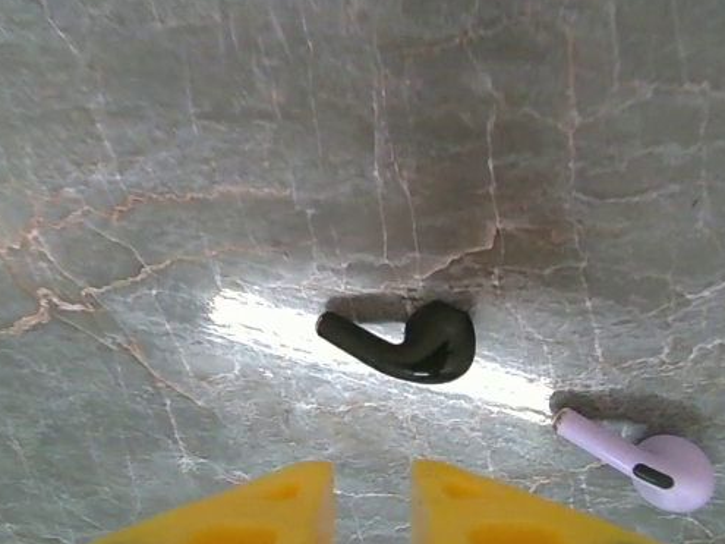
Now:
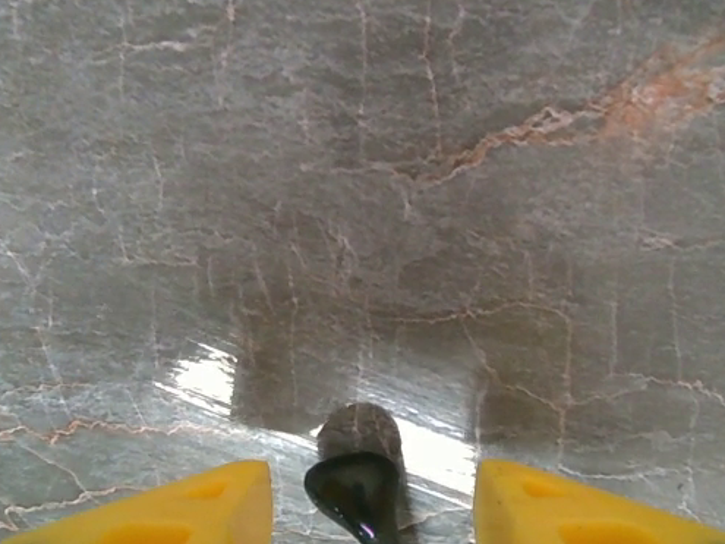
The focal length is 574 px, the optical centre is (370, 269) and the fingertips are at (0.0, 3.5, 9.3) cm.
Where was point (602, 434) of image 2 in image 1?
[612, 153]
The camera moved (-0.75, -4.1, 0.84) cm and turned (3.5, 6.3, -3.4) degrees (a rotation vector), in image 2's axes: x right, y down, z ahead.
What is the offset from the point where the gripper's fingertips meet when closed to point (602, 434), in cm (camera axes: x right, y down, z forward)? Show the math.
In image 1: (612, 153)
Lens distortion: small
Without the rotation = (612, 153) rotated by (-3.5, -6.3, 3.4) degrees = (544, 205)
Shift in y = 205 - 434 = -229 px
Pixels from centre = 205 - 269 = -64 px
Depth = (focal length * move down - pixels from centre * move ahead) / shift = (574 * (-4.1) - (-64) * 0.84) / (-229) = (-2353.4 - (-53.76)) / (-229) = -2299.64 / (-229) = 10.0 cm
Right of the camera = (x - centre x) * depth / focal length = (602 - 370) * 10.0 / 574 = 4.0 cm
Down from the camera = (y - centre y) * depth / focal length = (434 - 269) * 10.0 / 574 = 2.9 cm
Offset = (right, down, depth) - fingertips = (4.0, 2.9, 10.0) - (0.0, 3.5, 9.3) = (4.0, -0.6, 0.7) cm
Between the fingers? maybe
